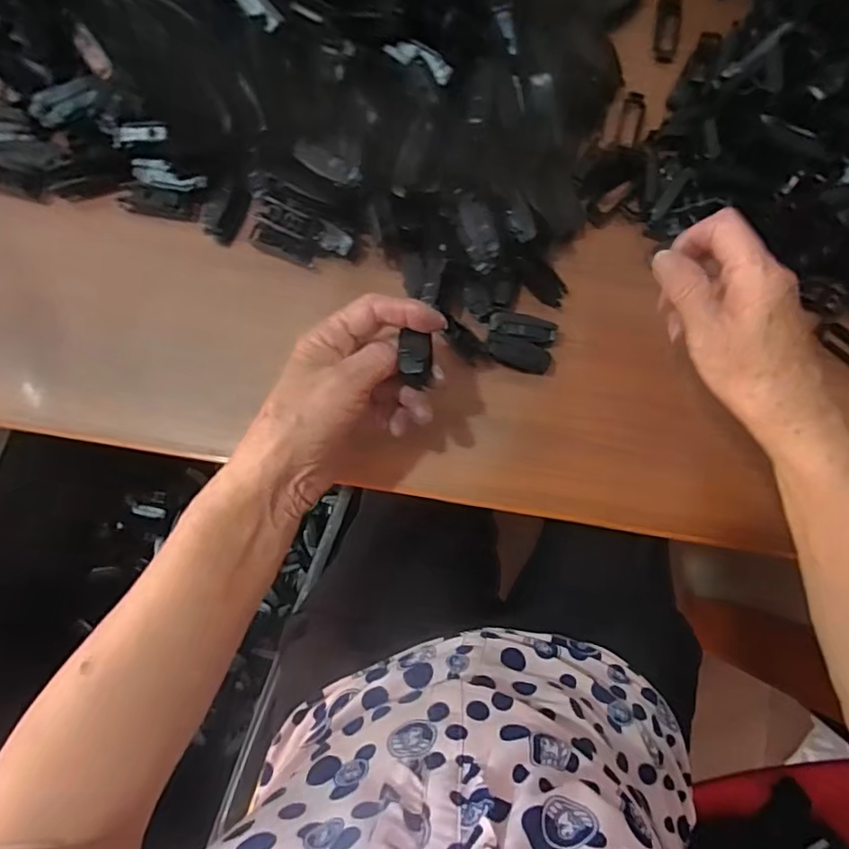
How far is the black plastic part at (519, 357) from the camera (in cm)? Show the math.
Opposite edges: (485, 343), (551, 365)
Actual size ≈ 5.0 cm
Size in pixels = √((551 - 485)² + (365 - 343)²) = 70 px
Focal length ≈ 540 px
Depth = focal length · actual size / size in pixels = 540 · 5.0 / 70 = 38.6 cm
